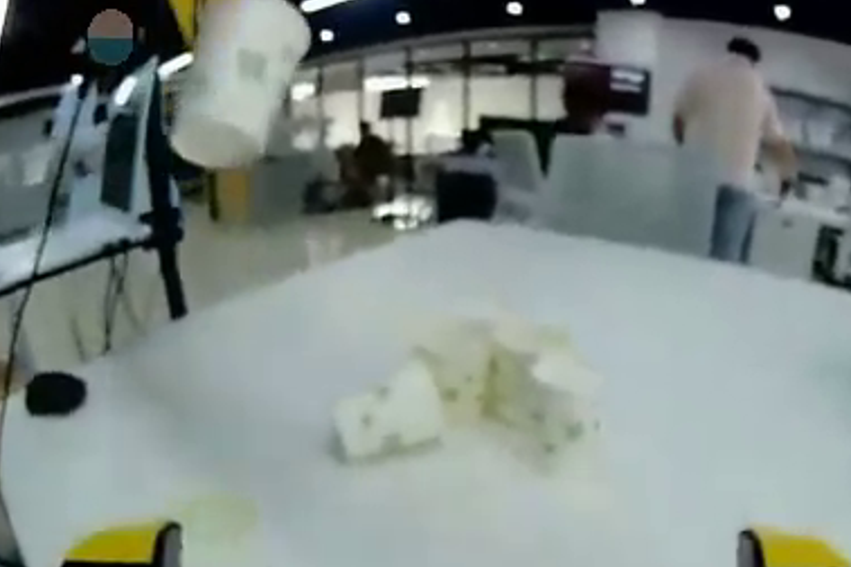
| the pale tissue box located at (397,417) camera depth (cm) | 36 |
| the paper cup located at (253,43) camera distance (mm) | 202 |
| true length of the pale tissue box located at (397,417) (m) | 0.08 |
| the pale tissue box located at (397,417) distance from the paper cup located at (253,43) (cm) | 28 |
